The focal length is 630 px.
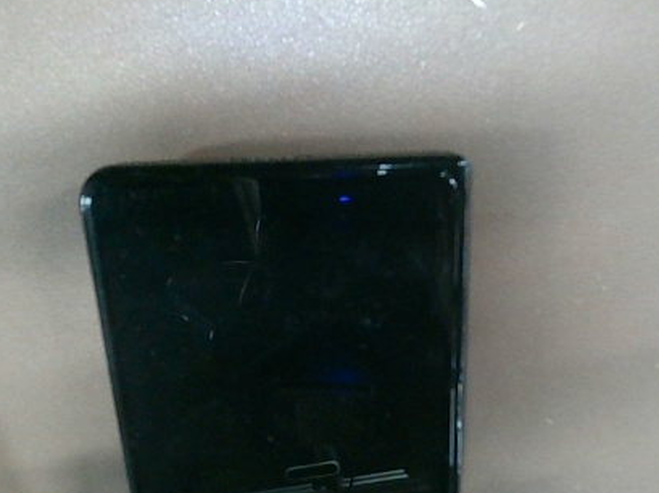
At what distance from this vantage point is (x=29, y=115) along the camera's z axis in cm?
13.3

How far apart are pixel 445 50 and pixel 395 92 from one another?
13mm

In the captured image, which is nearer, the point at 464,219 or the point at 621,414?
the point at 464,219

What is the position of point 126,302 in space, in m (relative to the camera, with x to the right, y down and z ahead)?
(-0.038, 0.011, 0.117)

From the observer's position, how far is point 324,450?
122 millimetres

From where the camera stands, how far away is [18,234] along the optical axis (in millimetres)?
140

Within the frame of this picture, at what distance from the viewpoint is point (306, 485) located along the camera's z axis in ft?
0.405

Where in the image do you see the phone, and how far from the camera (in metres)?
(289, 395), 0.120 metres

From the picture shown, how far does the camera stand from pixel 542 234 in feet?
0.446

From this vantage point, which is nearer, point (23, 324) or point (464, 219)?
point (464, 219)

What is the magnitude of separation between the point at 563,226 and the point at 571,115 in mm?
23

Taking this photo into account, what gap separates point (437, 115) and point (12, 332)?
108mm

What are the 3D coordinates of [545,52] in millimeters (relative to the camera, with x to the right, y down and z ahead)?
(43, -39, 127)

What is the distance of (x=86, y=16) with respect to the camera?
12.9 cm

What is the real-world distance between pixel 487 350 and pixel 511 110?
0.177 feet

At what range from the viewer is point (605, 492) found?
0.152 m

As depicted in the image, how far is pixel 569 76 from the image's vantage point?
0.128 meters
